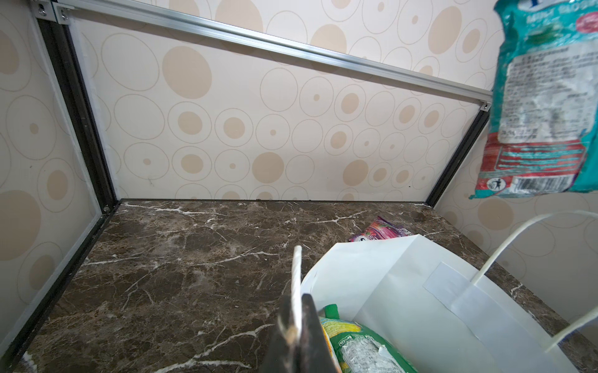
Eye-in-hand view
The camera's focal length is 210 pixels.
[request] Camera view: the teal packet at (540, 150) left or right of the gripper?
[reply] Right, judging by the image.
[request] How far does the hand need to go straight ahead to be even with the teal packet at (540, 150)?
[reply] 3.2 in in the pointing direction.
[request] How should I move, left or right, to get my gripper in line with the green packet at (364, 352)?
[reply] I'd say right.
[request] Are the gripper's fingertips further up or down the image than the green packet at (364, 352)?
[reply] The gripper's fingertips are further up in the image.
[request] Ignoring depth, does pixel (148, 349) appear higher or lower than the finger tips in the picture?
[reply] In the picture, pixel (148, 349) appears lower than the finger tips.
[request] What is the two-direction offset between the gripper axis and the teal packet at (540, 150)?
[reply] To line the gripper up with the teal packet at (540, 150) in its own frame, it should move 7.0 in right and 1.7 in up.
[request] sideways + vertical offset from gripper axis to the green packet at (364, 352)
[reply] It's 2.8 in right and 5.8 in down in the gripper's frame.
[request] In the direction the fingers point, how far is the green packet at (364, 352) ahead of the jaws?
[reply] Around 2.2 in to go.
